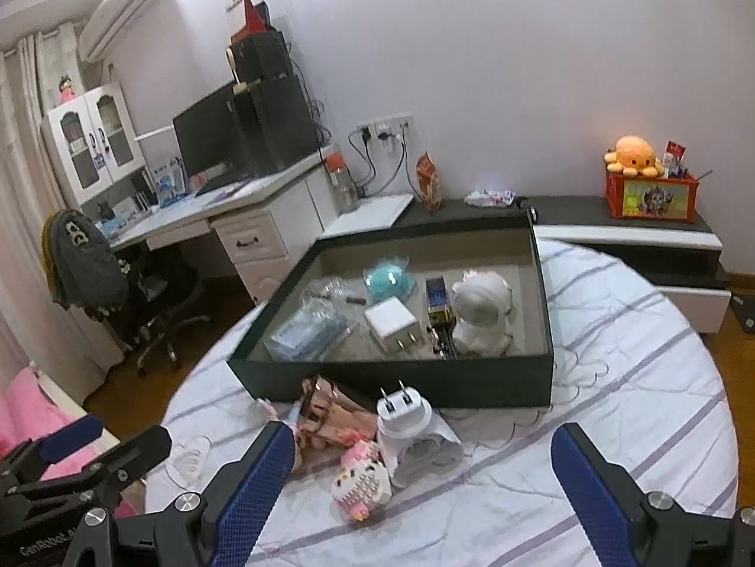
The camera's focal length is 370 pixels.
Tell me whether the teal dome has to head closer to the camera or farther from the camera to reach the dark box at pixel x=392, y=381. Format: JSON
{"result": "closer"}
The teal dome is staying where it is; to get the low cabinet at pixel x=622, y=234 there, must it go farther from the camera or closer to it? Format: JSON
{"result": "closer"}
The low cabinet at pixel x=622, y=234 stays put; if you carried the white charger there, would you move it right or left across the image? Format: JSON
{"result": "right"}
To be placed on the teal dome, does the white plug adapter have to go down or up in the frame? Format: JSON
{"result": "up"}
